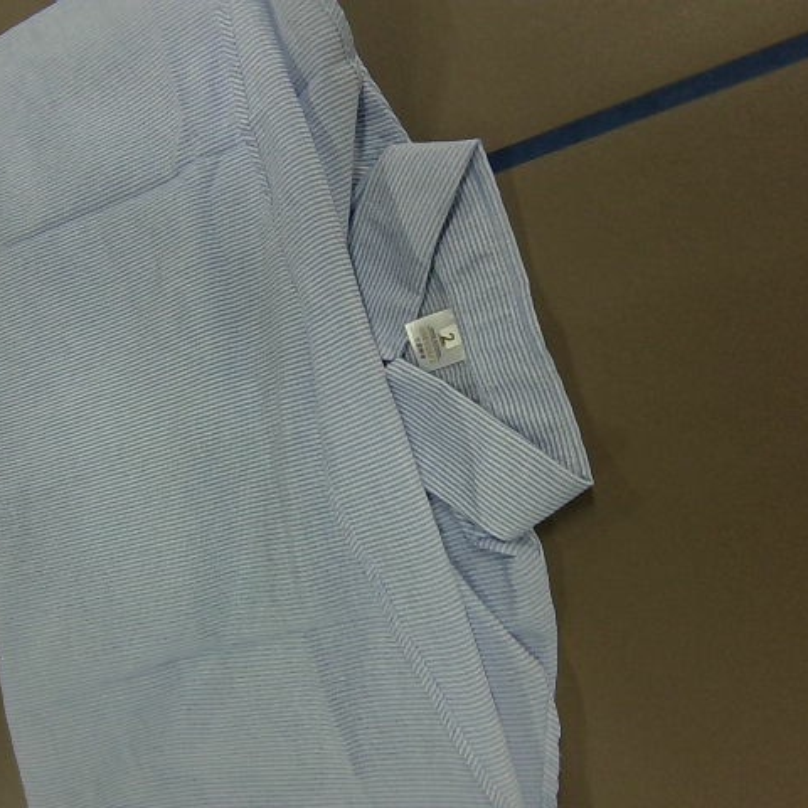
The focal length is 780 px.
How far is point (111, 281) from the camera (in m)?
0.46
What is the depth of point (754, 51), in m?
0.31
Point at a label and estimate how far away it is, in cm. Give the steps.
Pixel: (436, 344)
Opposite edges: (427, 315), (444, 366)
Apparent size = √((444 - 427)² + (366 - 315)²) = 54 px
Physical size ≈ 2.6 cm
Distance from the camera = focal length × physical size / apparent size = 780 × 2.6 / 54 = 37.6 cm
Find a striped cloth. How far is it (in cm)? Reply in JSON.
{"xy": [265, 556], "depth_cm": 40.9}
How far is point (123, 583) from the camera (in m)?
0.46
